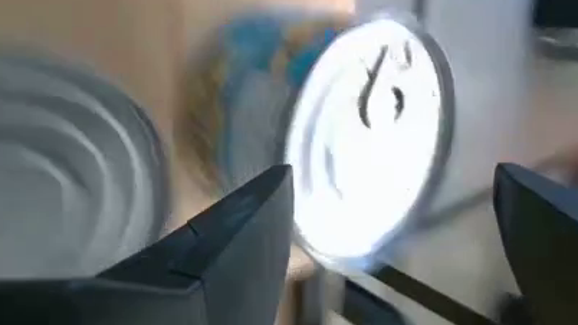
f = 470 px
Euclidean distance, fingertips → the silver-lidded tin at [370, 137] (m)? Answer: 0.043
